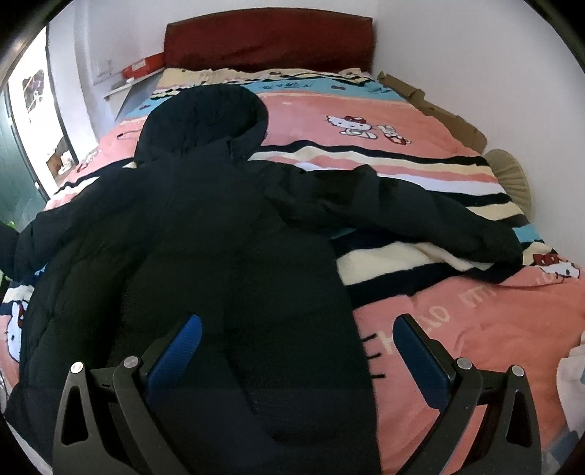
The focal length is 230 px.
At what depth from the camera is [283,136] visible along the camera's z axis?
1.871ft

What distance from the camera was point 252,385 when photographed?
152mm

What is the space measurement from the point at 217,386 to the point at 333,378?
0.096 metres

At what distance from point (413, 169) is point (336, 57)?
132.9 cm

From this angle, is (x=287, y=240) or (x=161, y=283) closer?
(x=161, y=283)

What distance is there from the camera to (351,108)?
2.526ft

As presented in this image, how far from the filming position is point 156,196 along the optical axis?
13.23 inches

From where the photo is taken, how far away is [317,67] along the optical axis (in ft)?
3.918

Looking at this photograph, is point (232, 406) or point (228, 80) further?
point (228, 80)

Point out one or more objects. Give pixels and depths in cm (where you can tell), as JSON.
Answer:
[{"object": "dark red headboard", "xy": [267, 40]}, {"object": "large black hooded padded jacket", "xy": [227, 234], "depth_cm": 28.6}]

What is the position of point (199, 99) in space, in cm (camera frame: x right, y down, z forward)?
(-24.0, -37.0, 42.7)

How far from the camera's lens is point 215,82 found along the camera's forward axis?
1.032m

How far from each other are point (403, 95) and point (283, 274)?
1.279 meters

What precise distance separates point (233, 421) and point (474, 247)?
0.369 meters

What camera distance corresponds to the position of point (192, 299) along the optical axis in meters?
0.209

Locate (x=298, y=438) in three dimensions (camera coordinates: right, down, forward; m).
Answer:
(0.001, 0.144, 0.127)

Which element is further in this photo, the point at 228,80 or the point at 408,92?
the point at 228,80

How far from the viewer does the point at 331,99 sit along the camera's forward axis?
831 millimetres
